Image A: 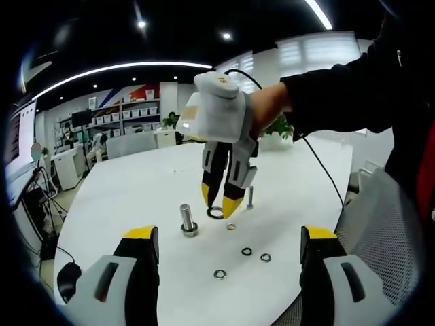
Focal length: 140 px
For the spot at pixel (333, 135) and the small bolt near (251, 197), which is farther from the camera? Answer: The spot at pixel (333, 135).
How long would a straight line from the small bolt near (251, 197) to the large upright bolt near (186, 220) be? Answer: About 0.165 meters.
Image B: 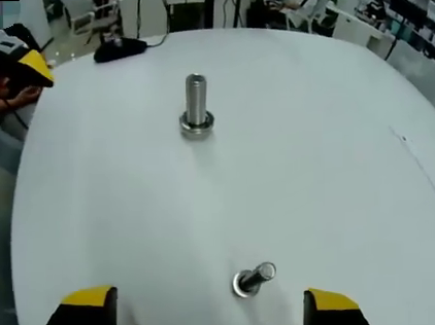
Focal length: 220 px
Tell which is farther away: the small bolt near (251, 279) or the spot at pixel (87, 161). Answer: The spot at pixel (87, 161).
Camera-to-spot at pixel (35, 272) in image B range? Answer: About 0.123 meters.
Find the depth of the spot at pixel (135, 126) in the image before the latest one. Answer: About 4.412 meters.
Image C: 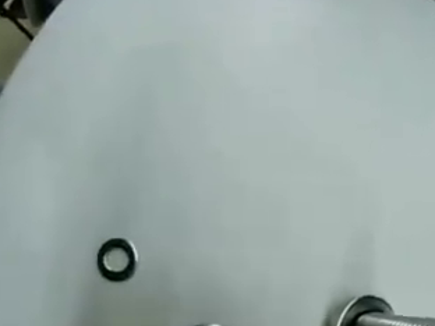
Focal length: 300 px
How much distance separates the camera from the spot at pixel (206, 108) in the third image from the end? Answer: About 0.125 meters.
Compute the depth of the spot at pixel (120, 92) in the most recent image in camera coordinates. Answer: About 0.159 meters.
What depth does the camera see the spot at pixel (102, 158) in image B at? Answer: About 0.207 meters.
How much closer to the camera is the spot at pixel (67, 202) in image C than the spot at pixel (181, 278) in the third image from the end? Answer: 0.033 meters.
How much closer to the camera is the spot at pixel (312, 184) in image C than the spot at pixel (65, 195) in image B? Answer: 0.033 meters.
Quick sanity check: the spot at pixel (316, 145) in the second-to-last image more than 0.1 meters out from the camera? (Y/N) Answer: Y.
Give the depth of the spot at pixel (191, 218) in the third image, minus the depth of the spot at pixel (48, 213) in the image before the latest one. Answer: -0.030 meters.
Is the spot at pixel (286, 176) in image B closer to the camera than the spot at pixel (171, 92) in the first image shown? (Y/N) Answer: Y.
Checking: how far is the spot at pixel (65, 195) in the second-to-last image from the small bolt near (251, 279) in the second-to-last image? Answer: About 0.186 meters.
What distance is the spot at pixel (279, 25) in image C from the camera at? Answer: About 0.191 meters.
